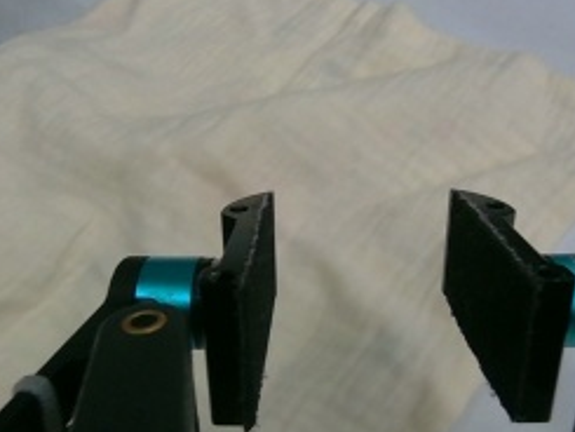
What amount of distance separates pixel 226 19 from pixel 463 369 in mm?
214

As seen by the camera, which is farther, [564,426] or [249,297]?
[564,426]

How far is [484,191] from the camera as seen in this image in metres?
0.21

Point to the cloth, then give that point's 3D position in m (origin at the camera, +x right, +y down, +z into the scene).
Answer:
(259, 120), at (-0.013, -0.045, 0.240)

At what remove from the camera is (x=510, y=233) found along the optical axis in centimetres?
8.7

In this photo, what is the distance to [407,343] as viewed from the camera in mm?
181

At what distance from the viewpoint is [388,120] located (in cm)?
23.5

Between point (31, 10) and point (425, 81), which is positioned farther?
point (31, 10)

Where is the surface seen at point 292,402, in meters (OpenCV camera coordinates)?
(0.002, 0.064, 0.174)

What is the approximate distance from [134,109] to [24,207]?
0.223 feet

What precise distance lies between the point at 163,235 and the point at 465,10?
0.649 ft

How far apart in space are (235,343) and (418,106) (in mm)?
191

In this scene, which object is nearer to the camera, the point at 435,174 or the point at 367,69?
the point at 435,174

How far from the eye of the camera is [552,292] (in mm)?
72

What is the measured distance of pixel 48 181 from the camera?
0.768ft

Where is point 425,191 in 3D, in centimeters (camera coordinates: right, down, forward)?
(5.9, -1.0, 21.3)

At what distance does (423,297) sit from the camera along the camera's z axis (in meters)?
0.19

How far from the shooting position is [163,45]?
0.27 meters
